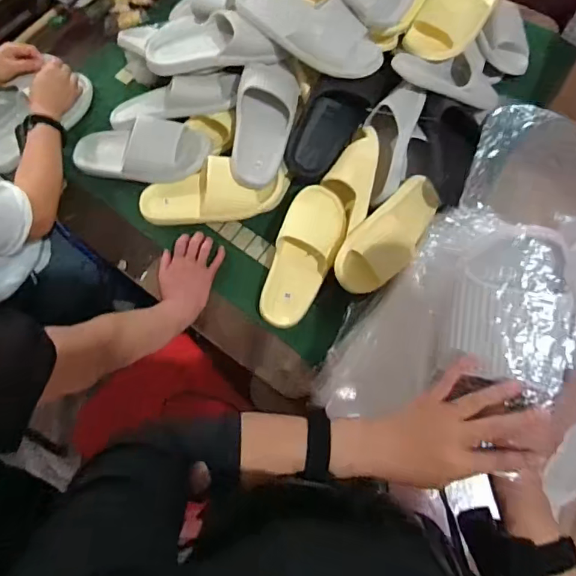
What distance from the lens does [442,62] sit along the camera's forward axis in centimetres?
80.5

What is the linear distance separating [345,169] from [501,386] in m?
0.44

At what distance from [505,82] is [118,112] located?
751mm

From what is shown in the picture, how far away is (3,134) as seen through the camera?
874mm

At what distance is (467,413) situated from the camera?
44.0 cm

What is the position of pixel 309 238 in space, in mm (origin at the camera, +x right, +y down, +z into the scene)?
(33, -85, 747)

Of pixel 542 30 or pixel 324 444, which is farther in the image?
pixel 542 30

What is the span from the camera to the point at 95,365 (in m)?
0.54

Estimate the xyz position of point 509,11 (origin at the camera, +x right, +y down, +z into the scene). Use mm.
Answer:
(406, -510, 811)

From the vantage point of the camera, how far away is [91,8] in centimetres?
95.4

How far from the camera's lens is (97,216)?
83.6cm

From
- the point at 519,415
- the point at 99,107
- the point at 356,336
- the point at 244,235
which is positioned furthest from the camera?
the point at 99,107

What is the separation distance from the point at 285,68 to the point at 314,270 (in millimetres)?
374

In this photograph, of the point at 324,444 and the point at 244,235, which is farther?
the point at 244,235

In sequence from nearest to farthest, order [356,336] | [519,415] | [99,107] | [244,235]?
[519,415] < [356,336] < [244,235] < [99,107]

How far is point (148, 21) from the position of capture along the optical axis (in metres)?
0.95

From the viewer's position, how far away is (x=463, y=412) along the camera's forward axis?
0.44 m

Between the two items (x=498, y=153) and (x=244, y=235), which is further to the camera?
(x=244, y=235)

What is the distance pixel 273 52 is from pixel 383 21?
0.19 metres

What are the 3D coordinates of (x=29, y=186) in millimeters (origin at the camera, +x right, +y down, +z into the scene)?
(-410, -165, 719)

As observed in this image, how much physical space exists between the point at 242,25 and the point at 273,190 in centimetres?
28.3

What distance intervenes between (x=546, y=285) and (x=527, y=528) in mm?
213

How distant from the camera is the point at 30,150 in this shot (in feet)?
2.53
